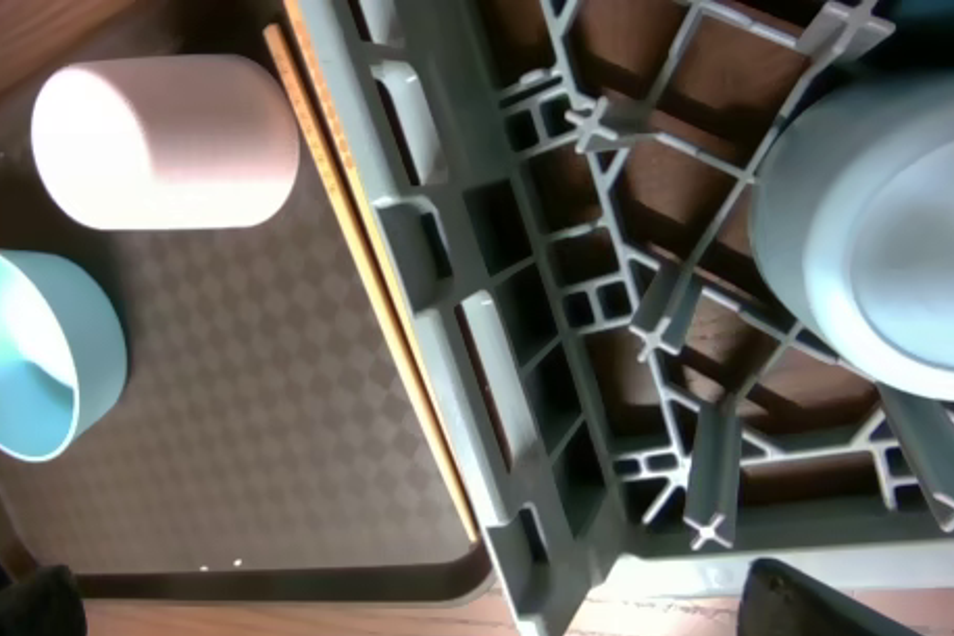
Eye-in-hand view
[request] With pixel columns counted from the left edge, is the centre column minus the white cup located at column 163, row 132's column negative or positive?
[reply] positive
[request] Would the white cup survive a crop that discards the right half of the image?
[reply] yes
